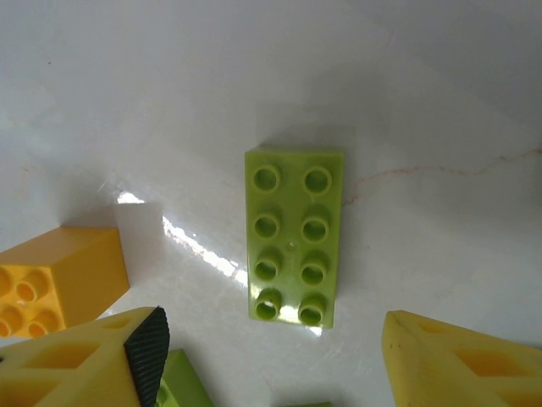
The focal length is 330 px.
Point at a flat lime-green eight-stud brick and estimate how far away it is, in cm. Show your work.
Position in the image: (295, 237)
Edge pixels: (287, 322), (295, 149)
Size in the image = √((295 − 287)² + (322 − 149)²) = 173 px
Physical size ≈ 6.4 cm
Distance = focal length × physical size ÷ size in the image = 330 × 6.4 ÷ 173 = 12.2 cm
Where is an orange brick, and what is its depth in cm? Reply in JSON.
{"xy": [55, 280], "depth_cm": 11.6}
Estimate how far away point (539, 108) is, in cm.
10.4
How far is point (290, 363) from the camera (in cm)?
15.2
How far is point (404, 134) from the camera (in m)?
0.114
